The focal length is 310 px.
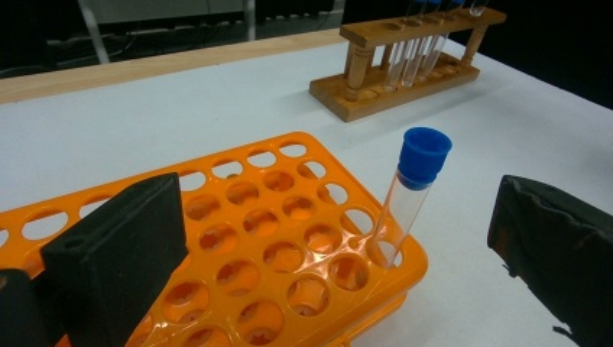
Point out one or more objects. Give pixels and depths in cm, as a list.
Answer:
- orange rack (273, 245): 15.2 cm

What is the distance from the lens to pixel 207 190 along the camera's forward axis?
172mm

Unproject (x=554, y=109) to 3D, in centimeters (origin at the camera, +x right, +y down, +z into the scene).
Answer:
(31.3, -8.2, 39.4)

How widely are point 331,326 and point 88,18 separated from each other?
168.6 cm

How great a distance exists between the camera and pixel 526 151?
1.049ft

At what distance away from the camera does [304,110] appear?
331 millimetres

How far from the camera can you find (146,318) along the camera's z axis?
0.400ft

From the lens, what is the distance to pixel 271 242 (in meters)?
0.15

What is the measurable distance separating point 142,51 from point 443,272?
1978mm

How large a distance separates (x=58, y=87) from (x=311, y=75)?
0.29 meters

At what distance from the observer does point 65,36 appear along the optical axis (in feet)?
5.54

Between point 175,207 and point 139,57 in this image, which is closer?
point 175,207

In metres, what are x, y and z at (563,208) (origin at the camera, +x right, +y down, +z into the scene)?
(0.054, 0.007, 0.066)

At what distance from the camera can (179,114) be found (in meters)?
0.30

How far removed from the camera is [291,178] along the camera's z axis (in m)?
0.19

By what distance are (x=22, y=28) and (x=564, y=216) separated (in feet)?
5.76

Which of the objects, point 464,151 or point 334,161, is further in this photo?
point 464,151

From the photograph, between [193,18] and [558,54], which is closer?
[558,54]
